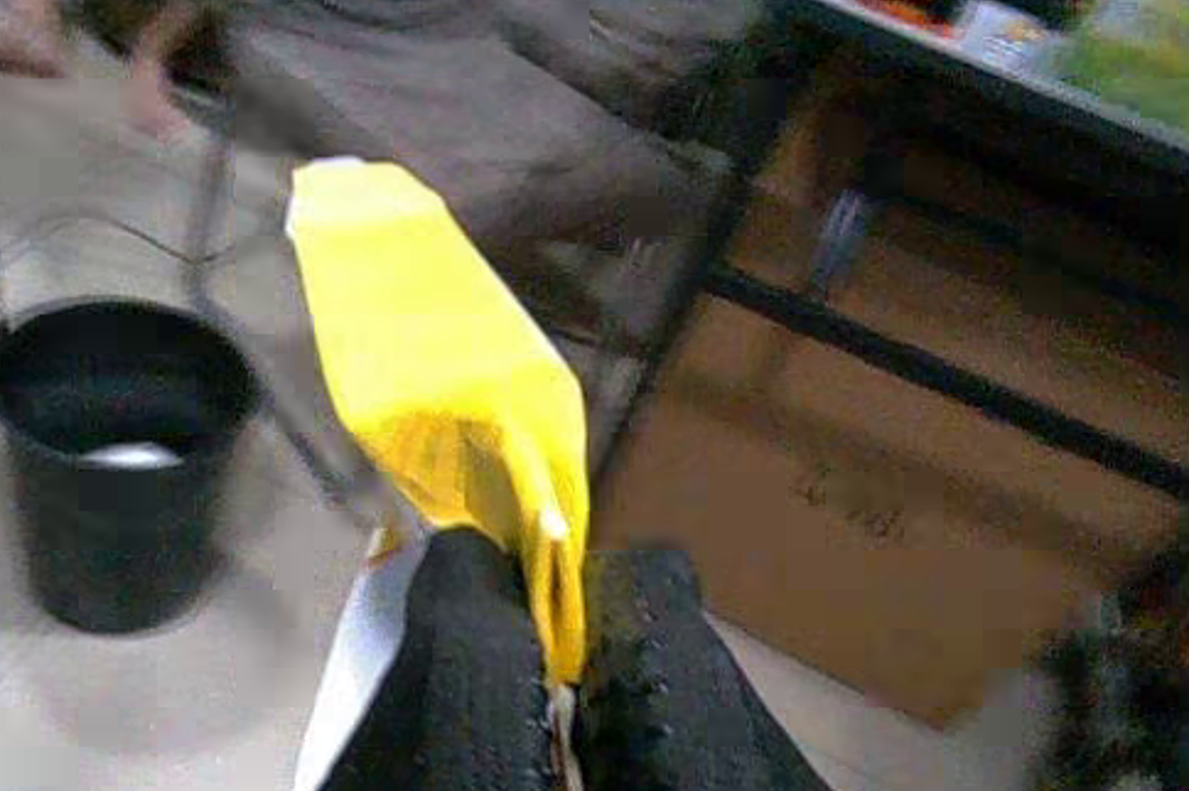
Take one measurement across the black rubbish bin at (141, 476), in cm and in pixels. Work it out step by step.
Real span ≈ 31.2 cm
Opposite edges: (102, 300), (173, 616)
Span in pixels = √((173 − 102)² + (616 − 300)²) = 324 px
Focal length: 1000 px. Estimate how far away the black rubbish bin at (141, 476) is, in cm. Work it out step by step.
Depth = focal length × real span ÷ span in pixels = 1000 × 31.2 ÷ 324 = 96.3 cm
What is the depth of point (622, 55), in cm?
134.0
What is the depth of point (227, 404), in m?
0.991
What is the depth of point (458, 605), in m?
0.076
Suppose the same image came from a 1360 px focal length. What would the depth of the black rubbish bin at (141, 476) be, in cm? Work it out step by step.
Depth = focal length × real span ÷ span in pixels = 1360 × 31.2 ÷ 324 = 131.0 cm
